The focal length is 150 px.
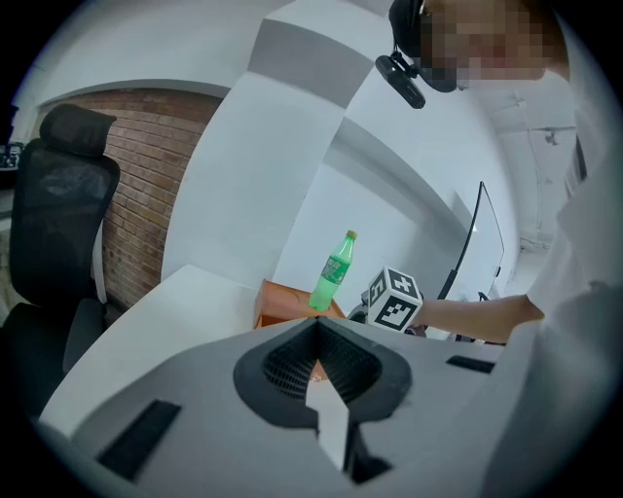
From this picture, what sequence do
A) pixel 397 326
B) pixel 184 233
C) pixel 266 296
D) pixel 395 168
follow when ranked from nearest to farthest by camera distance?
1. pixel 397 326
2. pixel 266 296
3. pixel 184 233
4. pixel 395 168

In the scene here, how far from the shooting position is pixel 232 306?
345mm

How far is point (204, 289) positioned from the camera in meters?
0.35

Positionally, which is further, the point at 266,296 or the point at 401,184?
the point at 401,184

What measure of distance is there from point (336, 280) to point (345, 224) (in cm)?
40.0

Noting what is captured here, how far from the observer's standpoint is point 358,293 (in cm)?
83.1

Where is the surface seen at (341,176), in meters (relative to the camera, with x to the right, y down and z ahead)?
(0.132, -0.331, 0.649)

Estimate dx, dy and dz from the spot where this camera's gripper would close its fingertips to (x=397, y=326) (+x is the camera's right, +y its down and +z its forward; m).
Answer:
(0.122, 0.070, 0.082)

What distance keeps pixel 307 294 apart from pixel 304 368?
38.1 centimetres

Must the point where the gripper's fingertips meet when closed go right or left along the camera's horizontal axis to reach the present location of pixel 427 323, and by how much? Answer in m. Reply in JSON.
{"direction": "right", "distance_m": 0.223}

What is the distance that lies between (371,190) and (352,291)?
56.8cm

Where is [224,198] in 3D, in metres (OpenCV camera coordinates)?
(-0.276, -0.148, 0.404)

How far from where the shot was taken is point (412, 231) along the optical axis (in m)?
0.82

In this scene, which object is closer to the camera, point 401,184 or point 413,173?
point 413,173

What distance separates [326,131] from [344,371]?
58.1 cm

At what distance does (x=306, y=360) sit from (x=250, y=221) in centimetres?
43.1

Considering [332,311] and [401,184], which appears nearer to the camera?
[332,311]

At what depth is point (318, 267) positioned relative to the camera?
731mm

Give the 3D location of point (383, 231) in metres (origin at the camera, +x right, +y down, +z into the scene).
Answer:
(0.387, -0.081, 0.768)

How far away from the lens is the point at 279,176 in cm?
42.6

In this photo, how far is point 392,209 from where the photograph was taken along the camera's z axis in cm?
75.1

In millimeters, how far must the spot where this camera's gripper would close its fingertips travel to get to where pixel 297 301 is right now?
307

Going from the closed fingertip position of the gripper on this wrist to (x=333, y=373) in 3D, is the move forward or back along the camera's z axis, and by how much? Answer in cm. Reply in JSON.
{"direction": "back", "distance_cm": 3.0}

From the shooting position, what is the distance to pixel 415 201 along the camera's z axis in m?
0.77

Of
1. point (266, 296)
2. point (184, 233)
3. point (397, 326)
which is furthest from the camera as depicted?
point (184, 233)

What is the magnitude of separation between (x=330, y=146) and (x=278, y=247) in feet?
1.72

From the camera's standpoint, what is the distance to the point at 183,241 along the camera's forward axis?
0.40 meters
